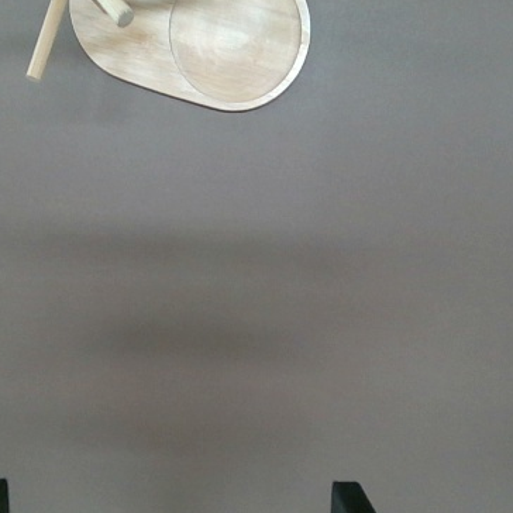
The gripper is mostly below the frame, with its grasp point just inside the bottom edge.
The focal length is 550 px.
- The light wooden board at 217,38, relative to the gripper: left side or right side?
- From what I can see, right.
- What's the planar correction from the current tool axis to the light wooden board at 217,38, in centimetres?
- It's 1.9 cm to the right and 25.5 cm up in the gripper's frame.
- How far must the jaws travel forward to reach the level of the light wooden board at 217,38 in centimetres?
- 35.1 cm.
